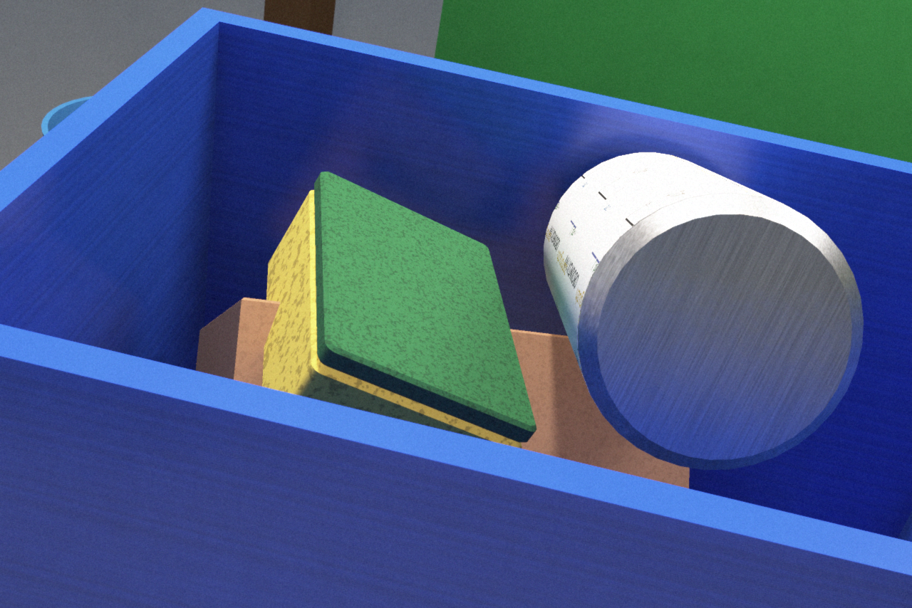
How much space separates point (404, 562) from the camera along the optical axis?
221 mm

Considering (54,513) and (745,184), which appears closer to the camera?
(54,513)

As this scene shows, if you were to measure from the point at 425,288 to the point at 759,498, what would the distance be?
7.69 inches

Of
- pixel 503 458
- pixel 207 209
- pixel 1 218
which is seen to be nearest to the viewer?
pixel 503 458

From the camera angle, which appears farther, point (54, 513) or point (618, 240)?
point (618, 240)

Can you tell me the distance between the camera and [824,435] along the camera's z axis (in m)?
0.42

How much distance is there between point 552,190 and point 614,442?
3.57 inches

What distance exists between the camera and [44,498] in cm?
22.9

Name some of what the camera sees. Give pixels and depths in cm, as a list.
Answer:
- sponge (392, 318): 28.9 cm

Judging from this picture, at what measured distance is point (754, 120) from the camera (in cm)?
81.8

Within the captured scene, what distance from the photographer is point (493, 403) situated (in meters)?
0.28

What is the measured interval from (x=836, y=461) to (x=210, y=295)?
9.69 inches

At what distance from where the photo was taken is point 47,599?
24.5cm

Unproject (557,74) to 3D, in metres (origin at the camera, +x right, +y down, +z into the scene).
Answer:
(0.082, -0.186, 0.906)

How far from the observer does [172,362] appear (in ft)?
1.34

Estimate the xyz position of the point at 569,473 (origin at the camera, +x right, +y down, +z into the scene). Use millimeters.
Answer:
(21, 32, 209)

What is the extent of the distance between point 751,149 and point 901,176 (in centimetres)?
4.8

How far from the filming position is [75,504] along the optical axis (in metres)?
0.23
